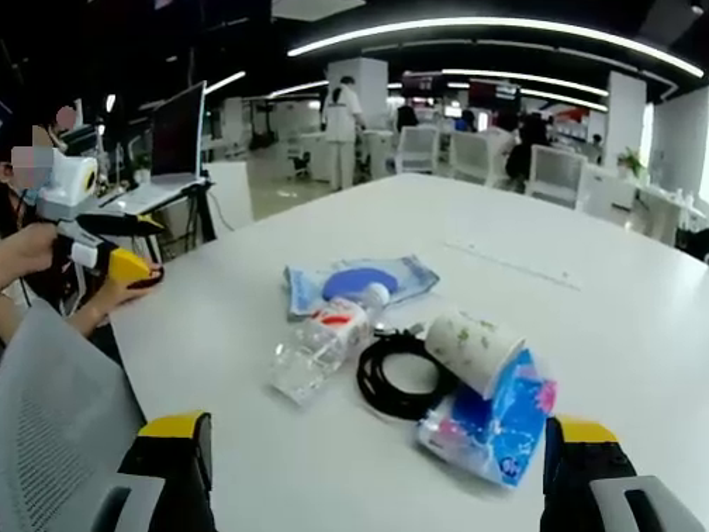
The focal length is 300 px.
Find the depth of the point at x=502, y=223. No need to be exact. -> 69 cm
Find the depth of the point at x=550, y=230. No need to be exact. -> 65 cm
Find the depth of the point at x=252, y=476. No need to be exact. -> 20 cm
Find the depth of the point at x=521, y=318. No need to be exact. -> 36 cm
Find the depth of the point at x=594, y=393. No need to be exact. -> 23 cm
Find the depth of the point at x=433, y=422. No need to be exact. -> 23 cm
